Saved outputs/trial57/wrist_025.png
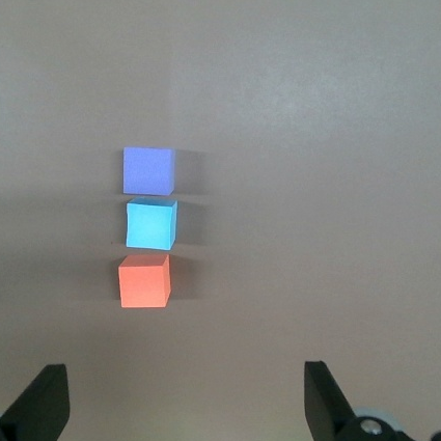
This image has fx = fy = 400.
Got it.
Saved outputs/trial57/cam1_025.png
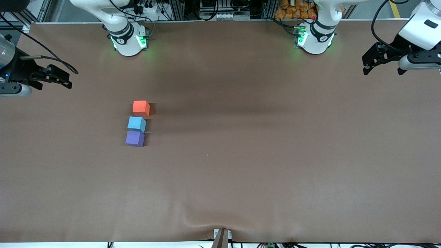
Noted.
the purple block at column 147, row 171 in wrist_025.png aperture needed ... 68 mm
